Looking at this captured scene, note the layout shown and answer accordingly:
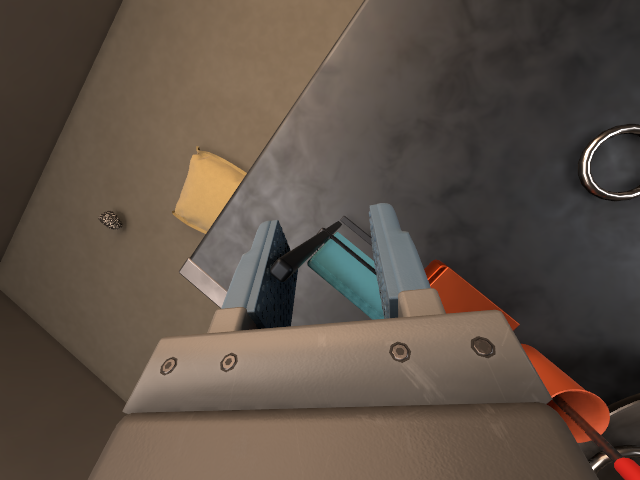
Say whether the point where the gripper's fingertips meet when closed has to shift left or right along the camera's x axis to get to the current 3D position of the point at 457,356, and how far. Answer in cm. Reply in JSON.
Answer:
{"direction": "right", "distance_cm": 2.5}

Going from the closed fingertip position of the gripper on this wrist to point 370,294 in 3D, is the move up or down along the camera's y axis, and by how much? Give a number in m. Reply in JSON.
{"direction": "down", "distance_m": 0.031}

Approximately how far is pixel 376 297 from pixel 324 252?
0.041 metres

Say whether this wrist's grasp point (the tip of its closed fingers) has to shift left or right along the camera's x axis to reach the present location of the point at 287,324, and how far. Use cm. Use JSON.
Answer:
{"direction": "left", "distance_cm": 2.0}

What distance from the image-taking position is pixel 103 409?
1.534 metres

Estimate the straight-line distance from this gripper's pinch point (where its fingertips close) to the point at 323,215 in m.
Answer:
0.340

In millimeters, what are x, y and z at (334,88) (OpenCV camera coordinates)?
(25, -265, 435)

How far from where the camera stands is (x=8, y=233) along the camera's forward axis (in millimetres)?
1572

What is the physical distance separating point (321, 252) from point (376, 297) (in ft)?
0.139

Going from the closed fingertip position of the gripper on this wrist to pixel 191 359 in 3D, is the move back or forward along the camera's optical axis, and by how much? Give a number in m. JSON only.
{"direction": "back", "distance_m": 0.064}

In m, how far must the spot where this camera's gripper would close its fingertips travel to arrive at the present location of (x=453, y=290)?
0.339

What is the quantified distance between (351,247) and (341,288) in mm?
113

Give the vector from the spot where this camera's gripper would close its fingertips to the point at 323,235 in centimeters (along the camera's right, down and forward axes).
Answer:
(-0.2, -0.4, 5.6)

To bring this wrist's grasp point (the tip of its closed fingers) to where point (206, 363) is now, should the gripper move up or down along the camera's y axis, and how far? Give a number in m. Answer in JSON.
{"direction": "down", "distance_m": 0.032}

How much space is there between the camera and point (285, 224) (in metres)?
0.482

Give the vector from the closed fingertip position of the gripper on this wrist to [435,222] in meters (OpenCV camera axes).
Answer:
(0.198, -0.031, 0.306)

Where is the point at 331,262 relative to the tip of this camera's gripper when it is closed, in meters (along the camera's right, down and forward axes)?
(0.002, 0.013, 0.014)

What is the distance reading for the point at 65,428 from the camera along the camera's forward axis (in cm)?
136.9

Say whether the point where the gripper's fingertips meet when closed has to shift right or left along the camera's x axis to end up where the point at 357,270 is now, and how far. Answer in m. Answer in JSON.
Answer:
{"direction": "right", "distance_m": 0.021}

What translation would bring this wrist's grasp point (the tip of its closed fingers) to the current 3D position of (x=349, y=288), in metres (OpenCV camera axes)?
(0.010, 0.025, -0.004)
